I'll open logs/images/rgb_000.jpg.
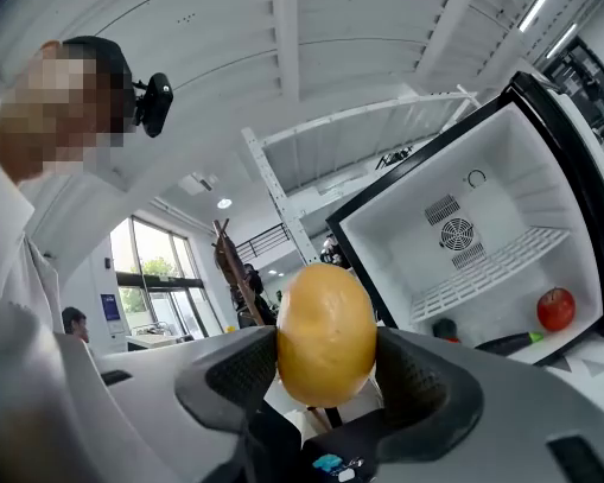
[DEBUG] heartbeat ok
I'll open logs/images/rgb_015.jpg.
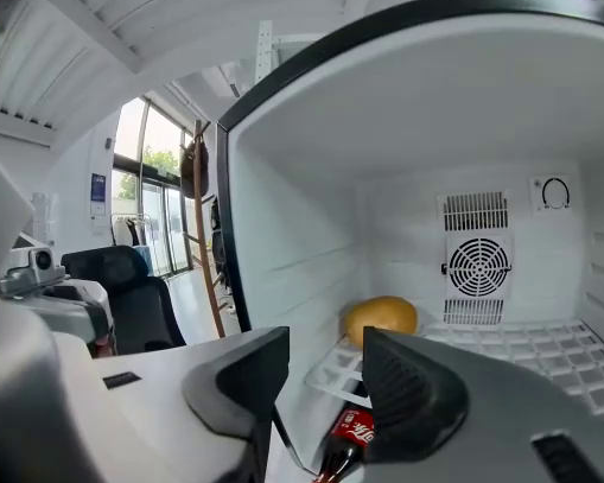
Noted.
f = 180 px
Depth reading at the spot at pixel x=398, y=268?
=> Around 244 mm.
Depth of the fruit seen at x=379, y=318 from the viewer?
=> Around 176 mm.
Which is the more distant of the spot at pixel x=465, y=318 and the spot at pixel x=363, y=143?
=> The spot at pixel x=465, y=318.
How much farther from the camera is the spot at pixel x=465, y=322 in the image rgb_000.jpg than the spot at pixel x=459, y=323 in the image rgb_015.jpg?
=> 140 mm.
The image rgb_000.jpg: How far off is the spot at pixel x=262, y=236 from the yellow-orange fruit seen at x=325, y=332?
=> Around 6443 mm.
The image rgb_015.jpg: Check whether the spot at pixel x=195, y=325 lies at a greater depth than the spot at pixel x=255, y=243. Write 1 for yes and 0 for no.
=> 1
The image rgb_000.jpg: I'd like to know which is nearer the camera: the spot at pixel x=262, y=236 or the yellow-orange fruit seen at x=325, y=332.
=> The yellow-orange fruit seen at x=325, y=332.
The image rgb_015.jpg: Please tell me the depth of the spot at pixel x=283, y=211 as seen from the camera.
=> Around 154 mm.
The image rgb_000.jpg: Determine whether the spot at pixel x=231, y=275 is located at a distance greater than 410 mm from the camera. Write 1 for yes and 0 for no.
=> 1
